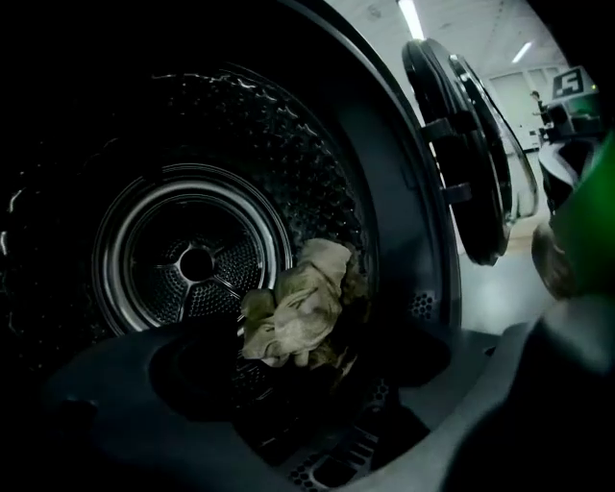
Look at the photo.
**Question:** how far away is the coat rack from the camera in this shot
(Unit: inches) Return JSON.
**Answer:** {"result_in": null}

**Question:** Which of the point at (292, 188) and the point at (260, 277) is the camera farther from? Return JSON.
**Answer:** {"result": "point at (260, 277)"}

